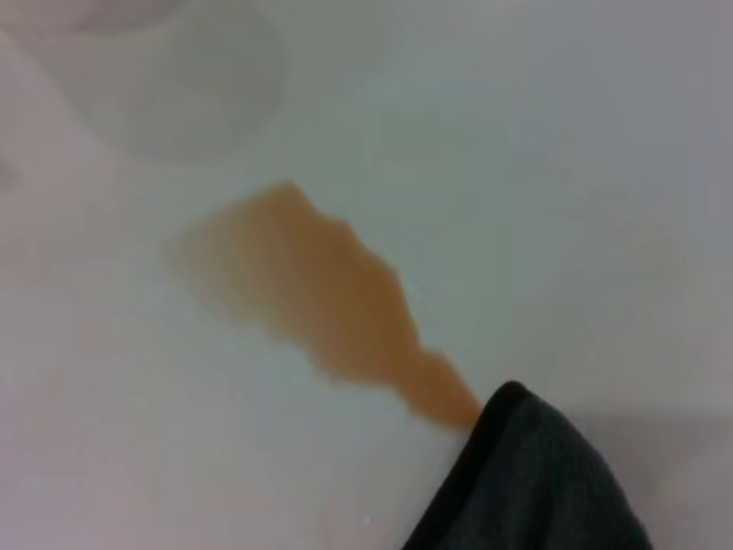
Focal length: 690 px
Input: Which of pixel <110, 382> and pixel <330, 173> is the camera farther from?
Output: pixel <330, 173>
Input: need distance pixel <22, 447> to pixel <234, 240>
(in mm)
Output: 91
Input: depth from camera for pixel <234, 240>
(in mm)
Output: 241
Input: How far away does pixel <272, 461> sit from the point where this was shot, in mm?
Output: 217
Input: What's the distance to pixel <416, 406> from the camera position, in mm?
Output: 225
